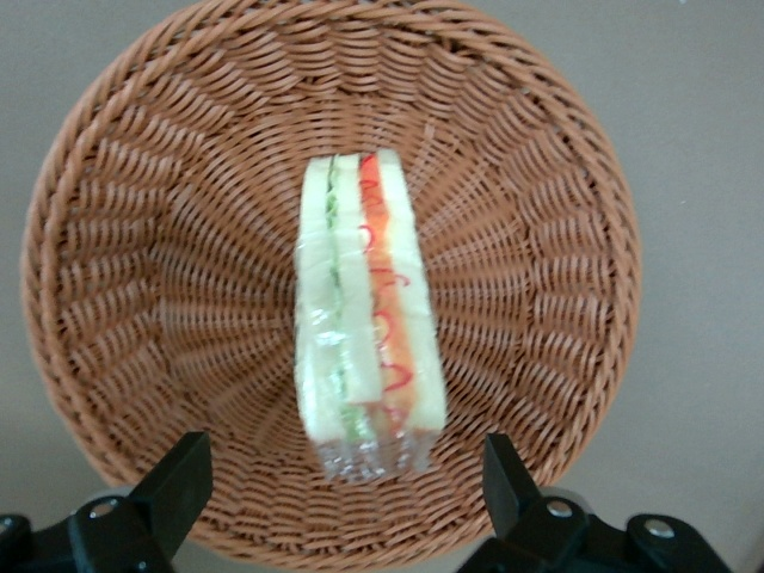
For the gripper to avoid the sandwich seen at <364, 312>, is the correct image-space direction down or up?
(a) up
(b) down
b
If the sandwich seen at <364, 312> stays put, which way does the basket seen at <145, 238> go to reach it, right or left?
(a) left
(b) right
b
